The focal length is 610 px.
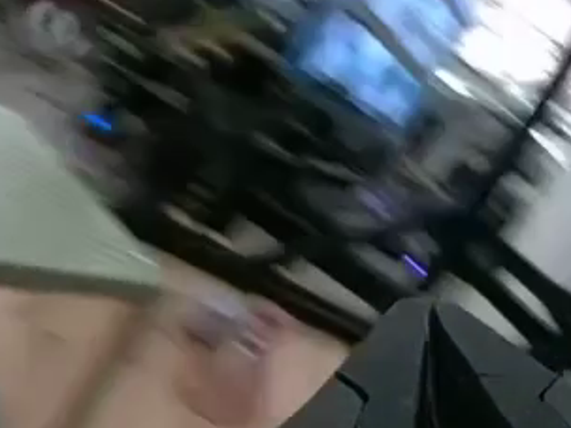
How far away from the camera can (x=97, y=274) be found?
10.86 inches

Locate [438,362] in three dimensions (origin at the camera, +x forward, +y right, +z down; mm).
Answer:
(91, 23, 23)

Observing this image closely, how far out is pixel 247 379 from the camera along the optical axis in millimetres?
500

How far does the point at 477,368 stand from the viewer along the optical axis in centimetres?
7.5

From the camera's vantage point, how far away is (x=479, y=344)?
8.2cm

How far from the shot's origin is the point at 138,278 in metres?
0.294

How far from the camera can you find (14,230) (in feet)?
0.883

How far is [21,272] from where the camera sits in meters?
0.253

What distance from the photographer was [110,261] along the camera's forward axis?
29.3 cm

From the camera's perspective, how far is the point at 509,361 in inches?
3.02
